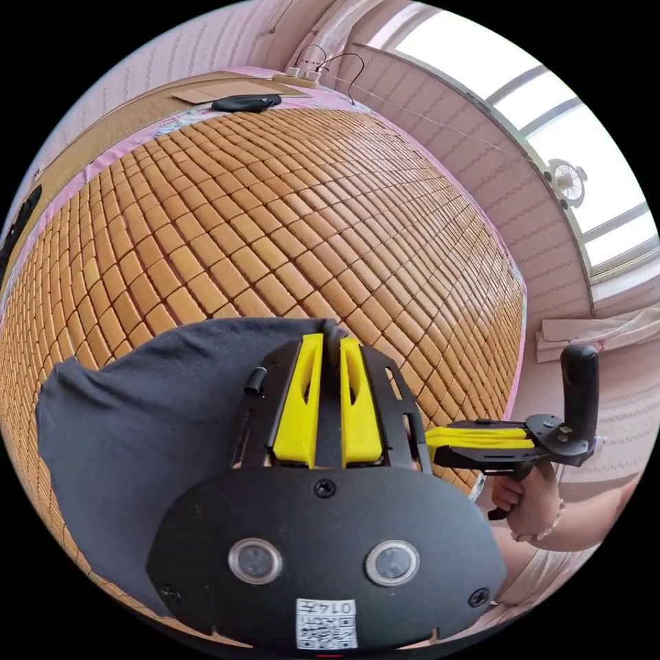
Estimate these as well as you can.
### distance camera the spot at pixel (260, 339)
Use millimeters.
Roughly 158 mm.

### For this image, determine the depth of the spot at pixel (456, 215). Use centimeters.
About 38.6 cm.

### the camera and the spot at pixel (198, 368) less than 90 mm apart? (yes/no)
No

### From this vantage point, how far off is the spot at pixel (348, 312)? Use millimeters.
The camera is 208 mm from the spot at pixel (348, 312).

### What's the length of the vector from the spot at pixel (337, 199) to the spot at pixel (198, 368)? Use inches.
Around 10.7 in.

